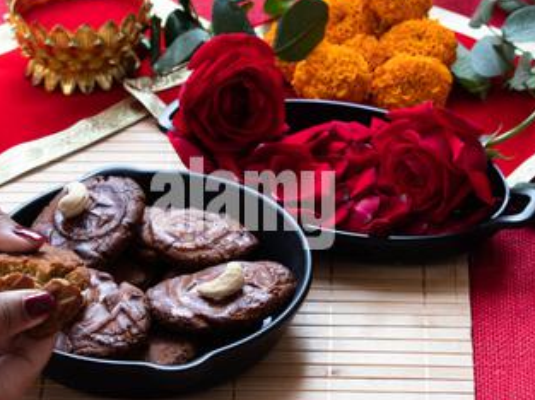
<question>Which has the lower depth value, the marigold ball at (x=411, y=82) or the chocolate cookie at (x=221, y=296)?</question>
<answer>the chocolate cookie</answer>
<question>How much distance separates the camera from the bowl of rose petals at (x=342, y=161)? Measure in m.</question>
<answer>about 0.979 metres</answer>
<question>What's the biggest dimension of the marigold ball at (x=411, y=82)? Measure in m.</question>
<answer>about 0.049 metres</answer>
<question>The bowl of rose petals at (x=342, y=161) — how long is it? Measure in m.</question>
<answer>about 0.204 metres</answer>
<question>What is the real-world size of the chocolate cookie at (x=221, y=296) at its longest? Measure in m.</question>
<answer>about 0.073 metres</answer>
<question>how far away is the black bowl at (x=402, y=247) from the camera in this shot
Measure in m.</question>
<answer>about 0.945 metres</answer>
